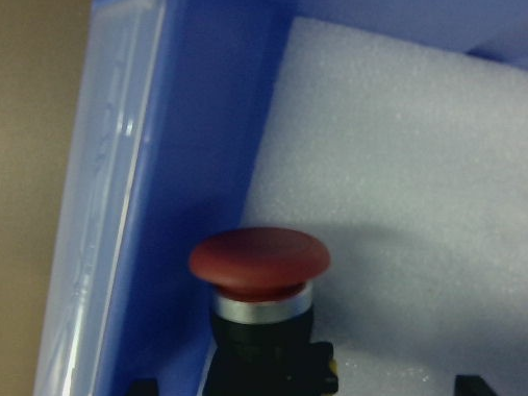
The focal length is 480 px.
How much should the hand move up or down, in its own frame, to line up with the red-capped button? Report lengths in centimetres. up: 5 centimeters
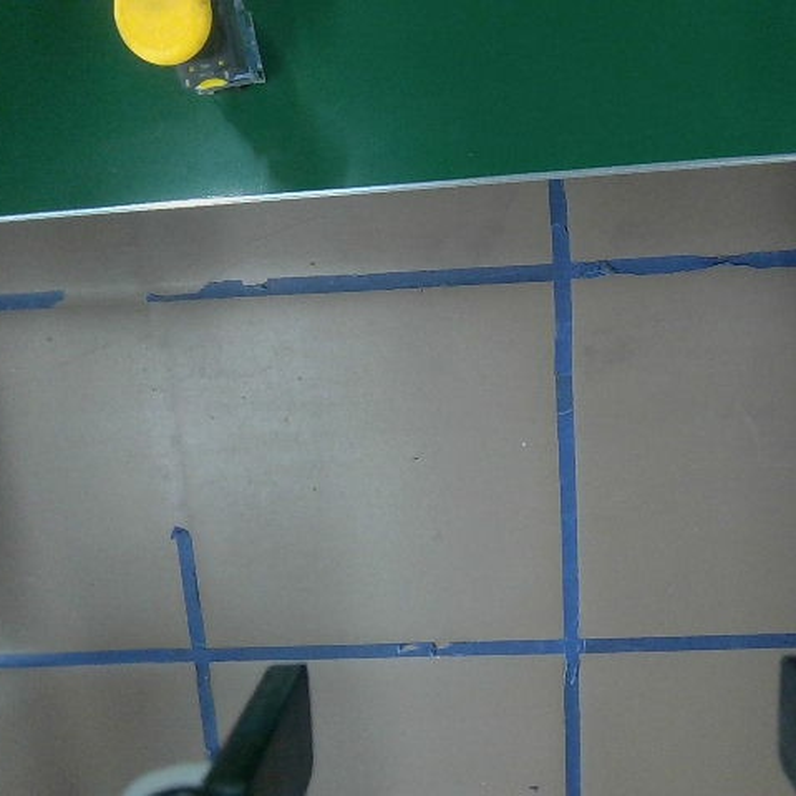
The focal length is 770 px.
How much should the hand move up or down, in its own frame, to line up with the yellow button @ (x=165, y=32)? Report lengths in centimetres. up: 19 centimeters
